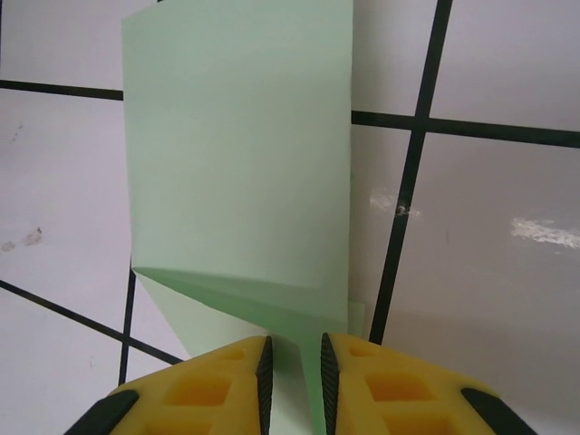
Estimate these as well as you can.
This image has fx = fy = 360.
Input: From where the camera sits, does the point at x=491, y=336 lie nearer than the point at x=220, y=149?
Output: yes
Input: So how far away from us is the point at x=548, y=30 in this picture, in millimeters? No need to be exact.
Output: 88
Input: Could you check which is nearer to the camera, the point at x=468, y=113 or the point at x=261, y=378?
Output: point at x=261, y=378
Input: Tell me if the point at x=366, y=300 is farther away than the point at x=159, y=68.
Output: no
